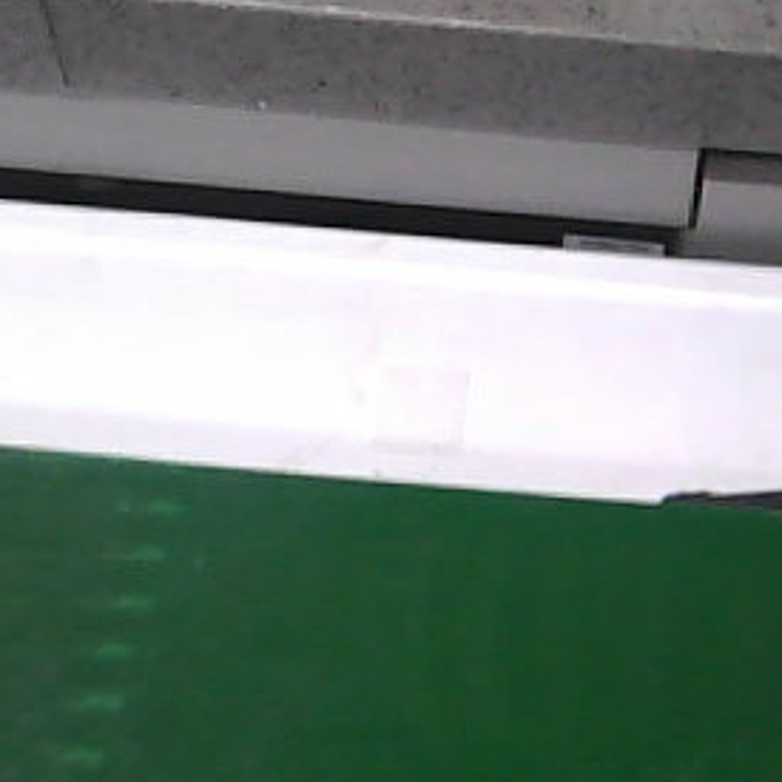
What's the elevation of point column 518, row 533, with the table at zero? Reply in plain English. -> It's 7.0 centimeters up.
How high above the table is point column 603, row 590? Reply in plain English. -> It's 6.9 centimeters up.
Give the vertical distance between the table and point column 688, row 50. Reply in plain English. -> It's 9.3 centimeters up.
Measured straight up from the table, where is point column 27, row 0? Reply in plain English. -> It's 9.1 centimeters up.
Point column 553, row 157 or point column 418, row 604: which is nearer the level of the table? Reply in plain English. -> Point column 553, row 157 is lower.
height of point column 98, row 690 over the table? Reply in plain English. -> It's 7.0 centimeters up.
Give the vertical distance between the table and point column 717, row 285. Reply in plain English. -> It's 0.0 centimeters up.
